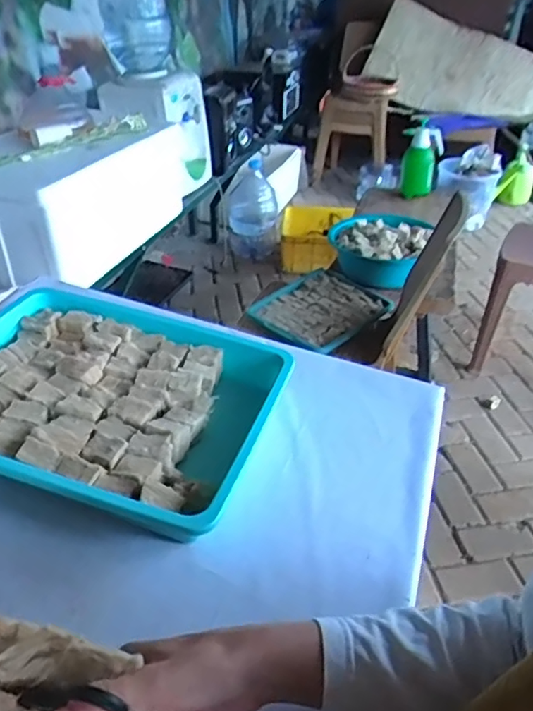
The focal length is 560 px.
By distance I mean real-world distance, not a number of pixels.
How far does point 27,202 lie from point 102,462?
1.088 m

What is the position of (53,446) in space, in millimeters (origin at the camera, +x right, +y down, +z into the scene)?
(-191, 81, 505)

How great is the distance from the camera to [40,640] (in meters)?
0.327

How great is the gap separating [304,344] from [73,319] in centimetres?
75.6

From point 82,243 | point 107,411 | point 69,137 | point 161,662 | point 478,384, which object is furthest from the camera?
point 82,243

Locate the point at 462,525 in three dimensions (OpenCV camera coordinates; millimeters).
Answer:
(515, 446, 1473)

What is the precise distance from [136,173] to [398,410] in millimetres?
1823

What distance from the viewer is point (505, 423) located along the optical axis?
179.4cm

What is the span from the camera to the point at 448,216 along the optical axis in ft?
4.517

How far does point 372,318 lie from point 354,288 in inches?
5.29

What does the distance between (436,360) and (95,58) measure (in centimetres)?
181.6

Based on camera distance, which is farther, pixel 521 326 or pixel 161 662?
pixel 521 326

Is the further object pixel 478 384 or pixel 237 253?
pixel 237 253

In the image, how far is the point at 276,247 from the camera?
269.5cm

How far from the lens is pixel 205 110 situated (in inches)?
82.04

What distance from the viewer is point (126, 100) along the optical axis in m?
1.934

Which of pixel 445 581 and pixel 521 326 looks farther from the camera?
pixel 521 326

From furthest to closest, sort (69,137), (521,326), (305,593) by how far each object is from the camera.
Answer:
(521,326)
(69,137)
(305,593)

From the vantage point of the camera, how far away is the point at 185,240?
271.1cm

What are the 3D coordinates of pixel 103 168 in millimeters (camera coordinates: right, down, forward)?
(-626, -721, 2166)

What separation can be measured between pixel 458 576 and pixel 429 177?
158.8 cm

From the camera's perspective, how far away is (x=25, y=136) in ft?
5.196

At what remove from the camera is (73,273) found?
8.289 ft
